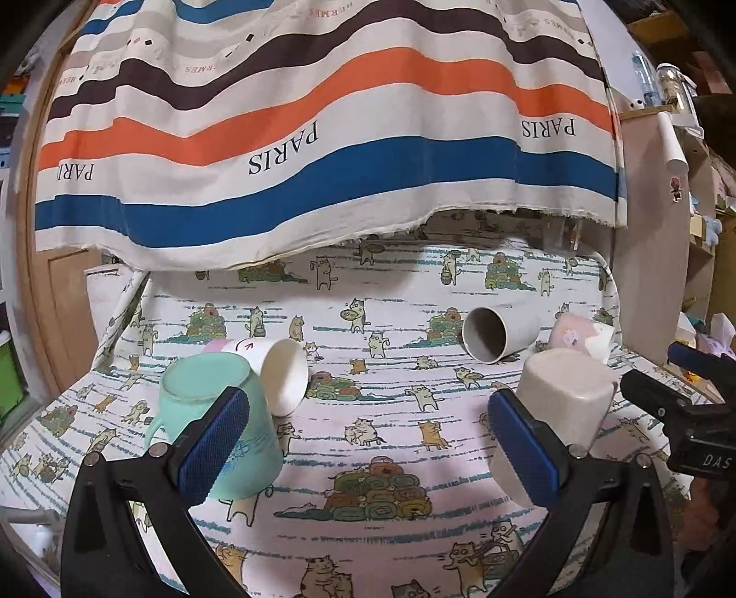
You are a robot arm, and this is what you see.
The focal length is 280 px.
Input: Judging by depth only, is the mint mug located at x=194, y=402 nearer to the viewer than the cat-print cloth located at x=377, y=414? Yes or no?
Output: yes
Input: Say whether the spot at x=414, y=364 is located less than 10 inches from the camera that shot this. Yes or no?
Output: no
Input: distance from camera to the white paper cup located at x=276, y=373?
Output: around 11.8 inches
Input: Need depth of the spot at x=213, y=393 from the camera.
Output: around 6.0 inches
Input: Estimate the camera's range to the spot at x=574, y=319.
Output: around 12.6 inches
Input: Please tell me whether the spot at x=236, y=200 or the spot at x=400, y=107 is farther from the camera.
Output: the spot at x=236, y=200
